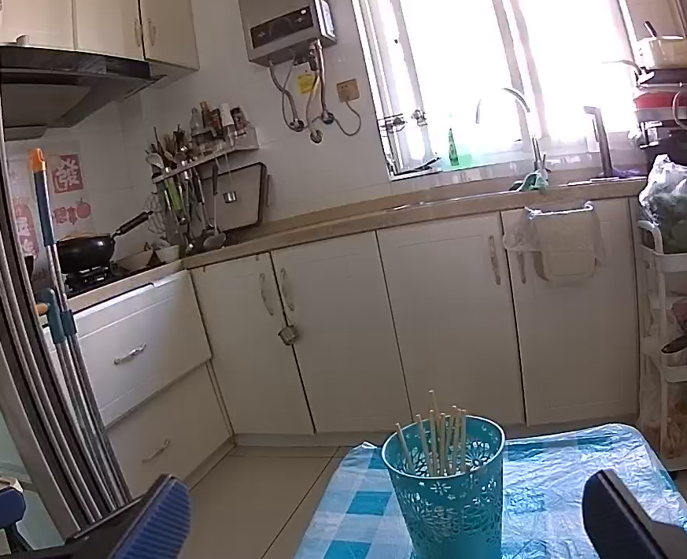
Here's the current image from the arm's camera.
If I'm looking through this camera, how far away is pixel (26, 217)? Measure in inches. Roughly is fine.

64 inches

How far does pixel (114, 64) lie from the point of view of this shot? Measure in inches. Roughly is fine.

59 inches

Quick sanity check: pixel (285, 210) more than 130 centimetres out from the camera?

yes

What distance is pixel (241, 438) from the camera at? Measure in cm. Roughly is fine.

181 centimetres

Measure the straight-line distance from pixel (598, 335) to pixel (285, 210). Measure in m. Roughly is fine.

1.38 metres

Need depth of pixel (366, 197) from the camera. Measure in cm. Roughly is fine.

197 centimetres

